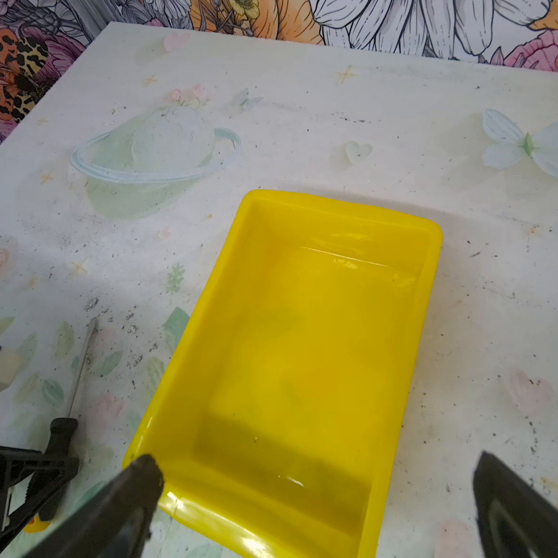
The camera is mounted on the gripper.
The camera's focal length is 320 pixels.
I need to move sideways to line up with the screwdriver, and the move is 9.5 inches to the left.
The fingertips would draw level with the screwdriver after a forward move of 6.4 inches.
